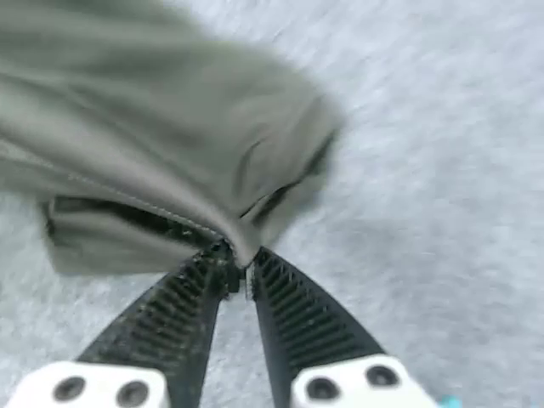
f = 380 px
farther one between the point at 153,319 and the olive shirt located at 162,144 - the olive shirt located at 162,144
